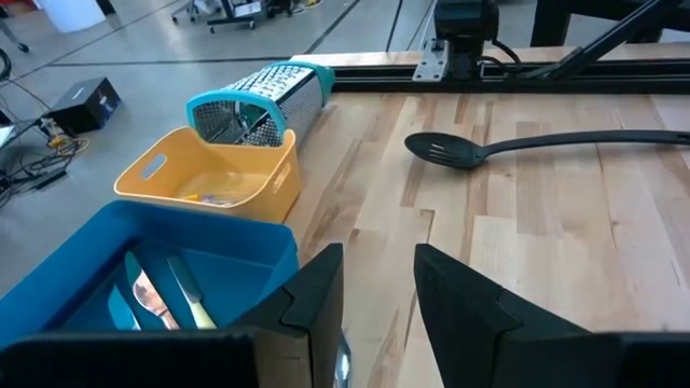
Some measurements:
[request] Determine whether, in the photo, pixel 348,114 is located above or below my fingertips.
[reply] above
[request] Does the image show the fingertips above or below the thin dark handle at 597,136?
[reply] below
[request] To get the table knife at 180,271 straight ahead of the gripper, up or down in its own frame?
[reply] down
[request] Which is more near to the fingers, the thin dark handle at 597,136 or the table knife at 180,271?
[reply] table knife
